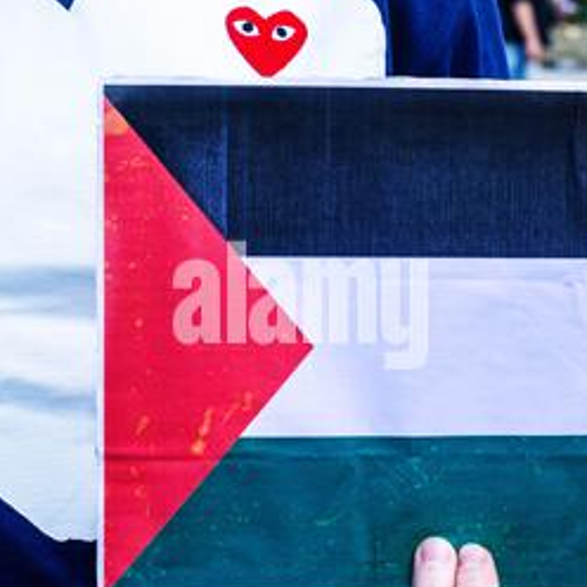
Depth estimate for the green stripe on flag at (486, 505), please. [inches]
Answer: ~39.5 in
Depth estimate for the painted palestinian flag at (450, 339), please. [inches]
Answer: ~39.4 in
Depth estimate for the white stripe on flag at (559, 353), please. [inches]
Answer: ~39.6 in
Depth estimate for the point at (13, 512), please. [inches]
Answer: ~44.7 in
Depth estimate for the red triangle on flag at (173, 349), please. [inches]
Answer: ~39.0 in
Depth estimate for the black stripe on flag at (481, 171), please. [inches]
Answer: ~39.0 in
